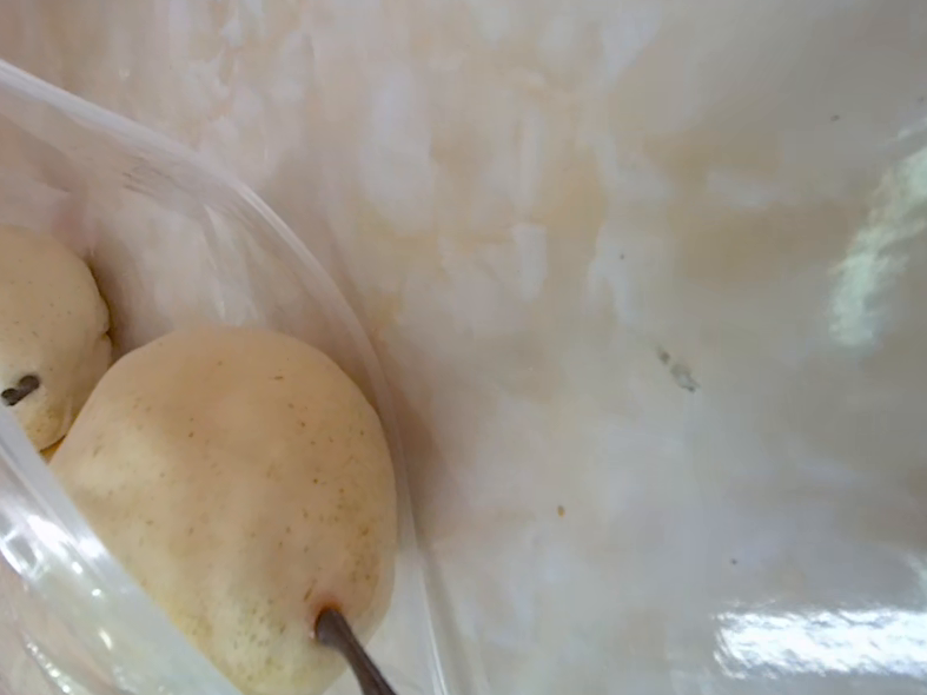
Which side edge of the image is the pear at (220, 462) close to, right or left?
left
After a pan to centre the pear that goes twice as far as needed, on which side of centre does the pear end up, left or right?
right
